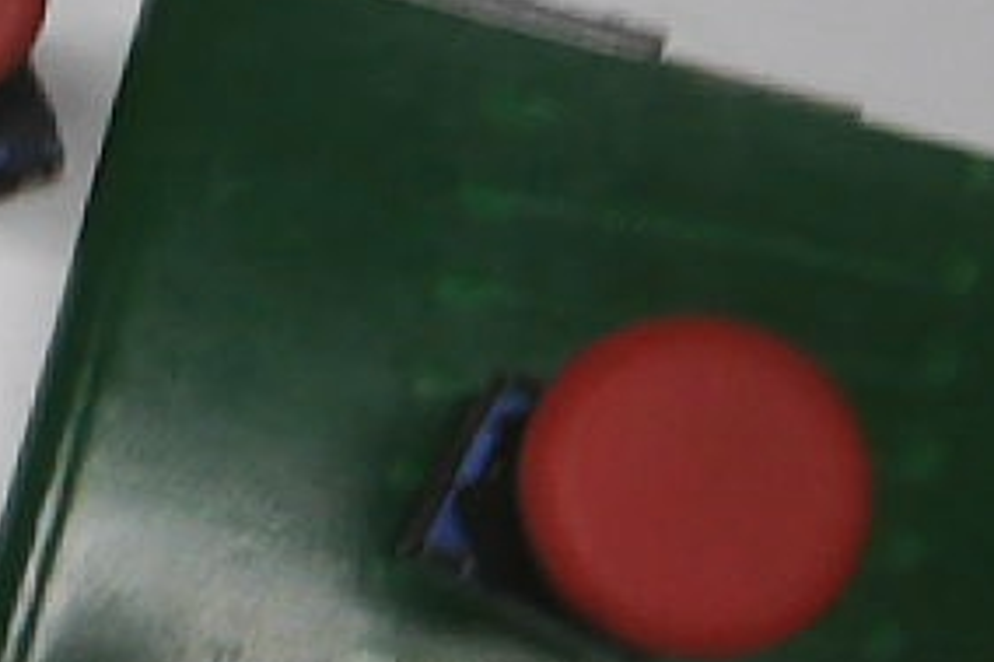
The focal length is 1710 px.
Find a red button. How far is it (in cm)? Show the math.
Pixel: (694, 460)
Edges: (519, 486), (873, 486)
Size in the image = 873 − 519 = 354 px
Real size ≈ 4.1 cm
Depth = focal length × real size ÷ size in the image = 1710 × 4.1 ÷ 354 = 19.8 cm
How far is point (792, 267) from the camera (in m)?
0.264
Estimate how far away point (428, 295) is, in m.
0.259
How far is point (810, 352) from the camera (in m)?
0.263
